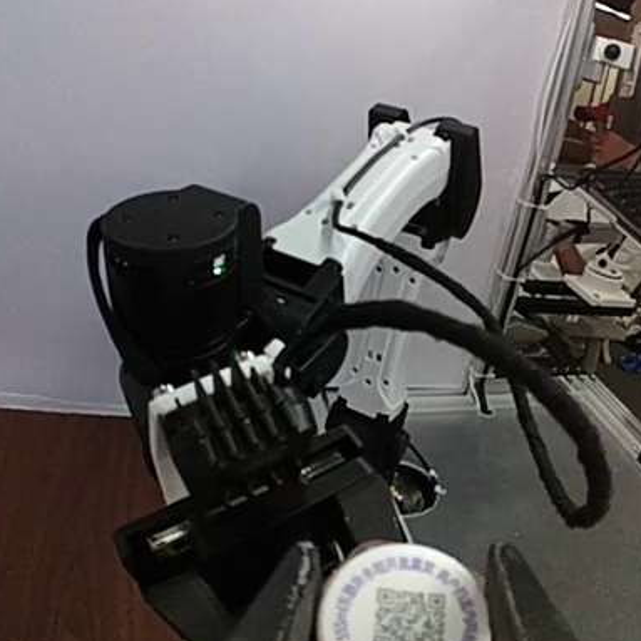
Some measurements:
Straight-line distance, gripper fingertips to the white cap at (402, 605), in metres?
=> 0.016 m
